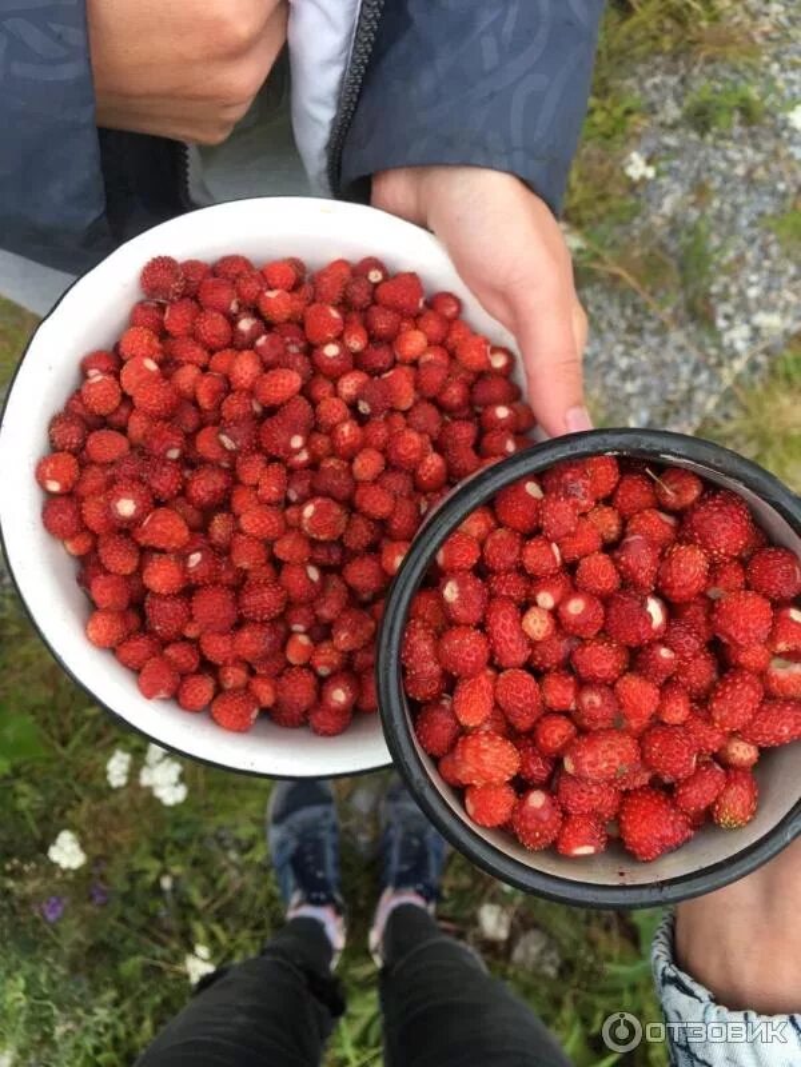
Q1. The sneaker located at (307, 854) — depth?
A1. About 1.62 meters from the camera.

